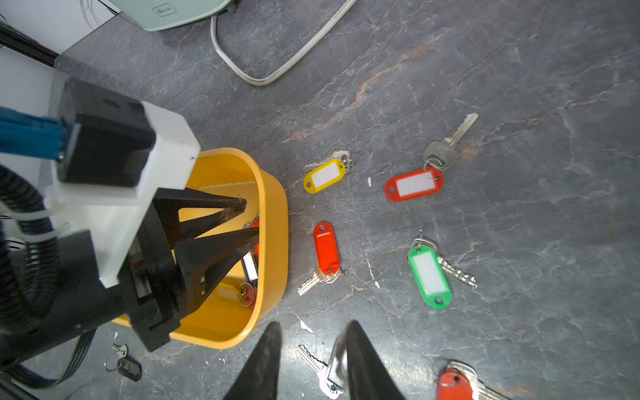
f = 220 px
Between point column 183, row 375 and point column 51, row 32, the one more in the foreground is point column 183, row 375.
Between point column 232, row 99 and point column 59, row 60, the one more in the foreground is point column 232, row 99.
A straight line from point column 183, row 375 to point column 59, row 60 would be 758 mm long.
The camera is separated from point column 560, row 213 by 162 mm.
The estimated distance from point column 503, row 312 to point column 51, row 32 is 941 mm.
